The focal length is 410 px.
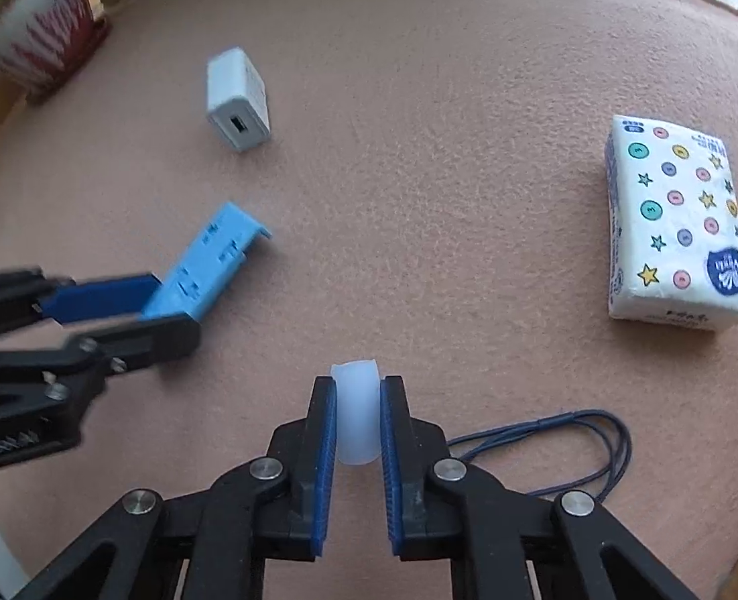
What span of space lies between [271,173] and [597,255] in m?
0.149

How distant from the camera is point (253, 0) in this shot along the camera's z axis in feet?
0.871

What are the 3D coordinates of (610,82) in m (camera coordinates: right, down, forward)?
(0.121, -0.106, 0.158)

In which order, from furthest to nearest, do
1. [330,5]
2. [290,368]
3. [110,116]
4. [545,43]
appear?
[110,116], [330,5], [545,43], [290,368]

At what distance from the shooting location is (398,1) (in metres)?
0.216

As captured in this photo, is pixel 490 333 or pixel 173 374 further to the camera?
pixel 173 374

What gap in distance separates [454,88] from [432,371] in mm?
135

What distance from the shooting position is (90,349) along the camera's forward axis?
110 mm

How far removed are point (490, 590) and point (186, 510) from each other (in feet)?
0.185

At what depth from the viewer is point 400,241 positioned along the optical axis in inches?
6.25

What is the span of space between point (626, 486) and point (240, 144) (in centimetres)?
22.6

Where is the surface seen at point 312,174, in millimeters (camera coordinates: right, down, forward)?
(-26, -57, 181)

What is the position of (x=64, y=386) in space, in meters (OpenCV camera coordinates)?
(-0.088, 0.027, 0.095)

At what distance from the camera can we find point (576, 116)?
15.7 cm

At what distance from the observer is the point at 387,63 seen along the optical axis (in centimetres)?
19.6

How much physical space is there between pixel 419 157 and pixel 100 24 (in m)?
0.475

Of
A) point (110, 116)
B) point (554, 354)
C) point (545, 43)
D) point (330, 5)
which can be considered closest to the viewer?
point (554, 354)

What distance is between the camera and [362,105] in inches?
7.43

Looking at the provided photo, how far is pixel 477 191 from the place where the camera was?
158 millimetres

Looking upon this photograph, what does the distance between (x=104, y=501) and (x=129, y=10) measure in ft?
1.767

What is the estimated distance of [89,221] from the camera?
0.220 meters

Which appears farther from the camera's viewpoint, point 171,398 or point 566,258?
point 171,398

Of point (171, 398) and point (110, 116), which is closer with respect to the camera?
point (171, 398)
